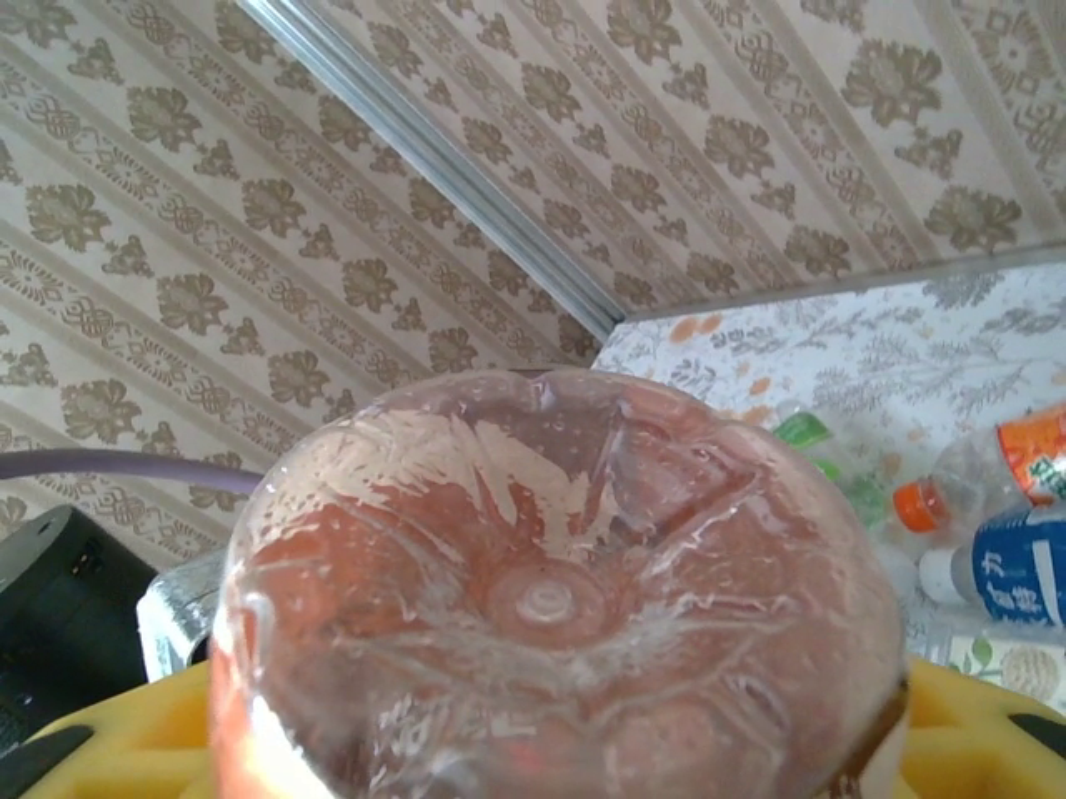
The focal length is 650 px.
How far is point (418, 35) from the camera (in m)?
0.667
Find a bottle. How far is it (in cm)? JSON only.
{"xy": [1008, 573], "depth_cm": 30.8}
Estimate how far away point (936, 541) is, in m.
0.380
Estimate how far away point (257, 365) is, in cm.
72.7
